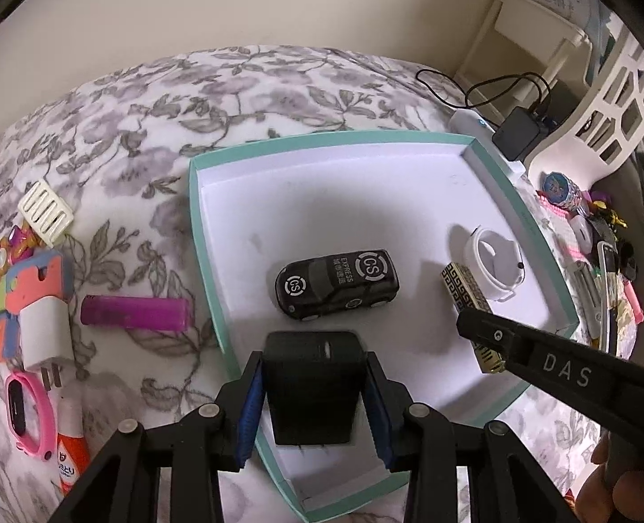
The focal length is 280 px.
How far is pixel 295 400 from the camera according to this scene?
0.100m

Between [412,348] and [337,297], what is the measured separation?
0.216ft

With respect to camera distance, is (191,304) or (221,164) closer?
(191,304)

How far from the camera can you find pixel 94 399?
112 millimetres

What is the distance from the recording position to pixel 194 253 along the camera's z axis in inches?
6.67

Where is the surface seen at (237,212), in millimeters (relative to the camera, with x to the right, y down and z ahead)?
(-59, -36, 186)

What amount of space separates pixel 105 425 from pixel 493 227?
1.178ft

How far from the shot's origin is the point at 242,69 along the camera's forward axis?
0.290 meters

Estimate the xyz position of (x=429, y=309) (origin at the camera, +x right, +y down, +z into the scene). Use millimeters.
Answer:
(76, 32, 181)

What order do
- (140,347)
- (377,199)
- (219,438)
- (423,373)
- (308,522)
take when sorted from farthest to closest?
(377,199), (423,373), (140,347), (308,522), (219,438)

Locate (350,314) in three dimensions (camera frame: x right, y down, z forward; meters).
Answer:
(0.018, 0.033, 0.168)

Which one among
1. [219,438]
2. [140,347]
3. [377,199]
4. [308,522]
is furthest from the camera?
[377,199]

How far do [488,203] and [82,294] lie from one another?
37.6cm

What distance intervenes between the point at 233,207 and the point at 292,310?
9.0 centimetres

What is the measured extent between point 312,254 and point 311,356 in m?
0.092

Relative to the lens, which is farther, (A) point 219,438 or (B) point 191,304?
(B) point 191,304

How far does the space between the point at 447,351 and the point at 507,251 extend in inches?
3.93

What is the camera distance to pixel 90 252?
15.3cm

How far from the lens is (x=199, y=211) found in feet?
0.516

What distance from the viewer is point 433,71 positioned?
415mm

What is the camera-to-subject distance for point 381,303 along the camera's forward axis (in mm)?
167

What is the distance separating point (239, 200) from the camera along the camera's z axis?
0.191 meters

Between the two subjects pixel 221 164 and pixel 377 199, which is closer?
pixel 221 164
